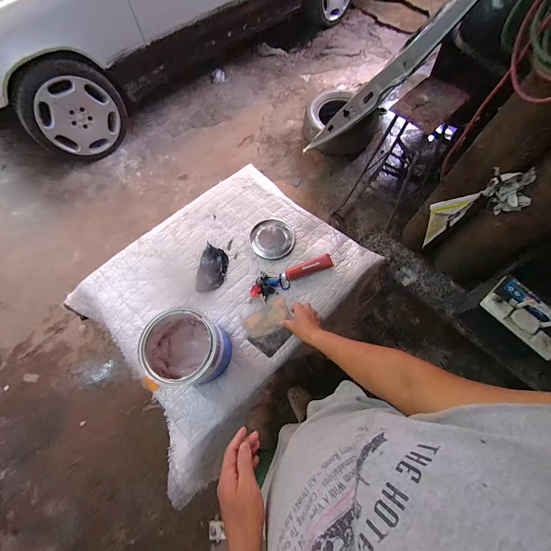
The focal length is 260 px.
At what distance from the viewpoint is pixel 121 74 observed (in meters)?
1.931

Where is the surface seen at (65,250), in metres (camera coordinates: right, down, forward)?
(-1.410, -0.166, 1.756)

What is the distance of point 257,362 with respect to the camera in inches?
28.97

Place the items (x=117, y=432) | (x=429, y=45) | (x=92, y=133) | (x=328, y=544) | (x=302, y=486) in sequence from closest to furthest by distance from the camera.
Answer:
(x=328, y=544) → (x=302, y=486) → (x=429, y=45) → (x=117, y=432) → (x=92, y=133)

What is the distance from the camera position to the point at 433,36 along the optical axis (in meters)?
1.017

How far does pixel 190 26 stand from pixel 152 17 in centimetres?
32.6

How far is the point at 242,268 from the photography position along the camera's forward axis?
33.15 inches

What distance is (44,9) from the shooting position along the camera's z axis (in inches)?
57.53

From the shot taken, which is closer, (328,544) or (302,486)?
(328,544)

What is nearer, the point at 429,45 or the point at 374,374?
the point at 374,374

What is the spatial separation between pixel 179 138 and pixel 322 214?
4.435 feet

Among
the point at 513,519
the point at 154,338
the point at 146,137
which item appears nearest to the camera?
the point at 513,519

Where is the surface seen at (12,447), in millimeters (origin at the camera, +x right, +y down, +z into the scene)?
(-1307, 855, 1297)

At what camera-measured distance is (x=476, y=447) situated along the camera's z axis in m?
0.218

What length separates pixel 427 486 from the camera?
8.71 inches

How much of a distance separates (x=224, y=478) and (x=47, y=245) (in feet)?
6.768

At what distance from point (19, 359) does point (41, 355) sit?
0.127 meters

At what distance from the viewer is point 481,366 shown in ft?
4.741

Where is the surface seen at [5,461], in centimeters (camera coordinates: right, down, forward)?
(-131.1, 90.2, 126.9)

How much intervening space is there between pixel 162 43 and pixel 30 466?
9.162ft

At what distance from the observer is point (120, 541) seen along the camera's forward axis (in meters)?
1.226

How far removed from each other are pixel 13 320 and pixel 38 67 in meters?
1.541

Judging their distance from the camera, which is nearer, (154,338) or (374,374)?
(374,374)
